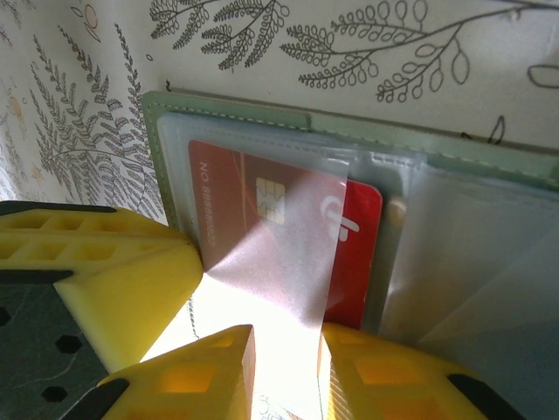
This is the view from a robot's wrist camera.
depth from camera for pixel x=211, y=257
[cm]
roughly 10.8 cm
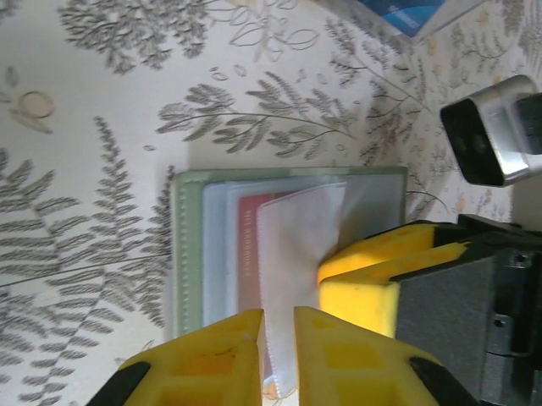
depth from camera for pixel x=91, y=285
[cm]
roughly 10.9 cm
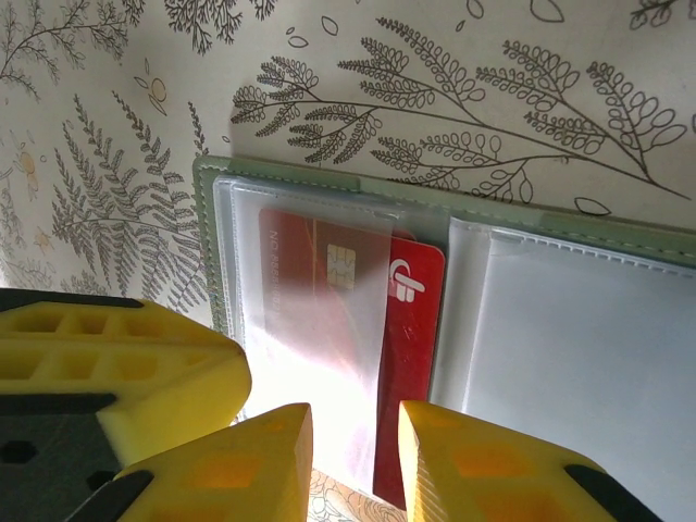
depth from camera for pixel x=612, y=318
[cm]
roughly 7.9 cm
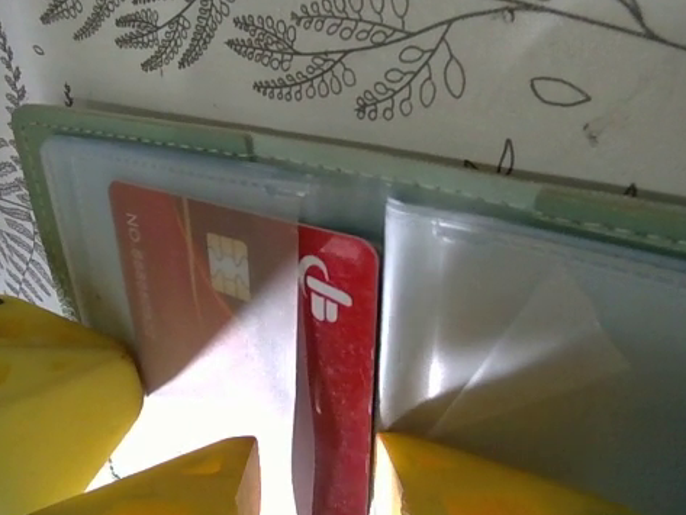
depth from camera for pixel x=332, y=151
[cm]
roughly 8.2 cm
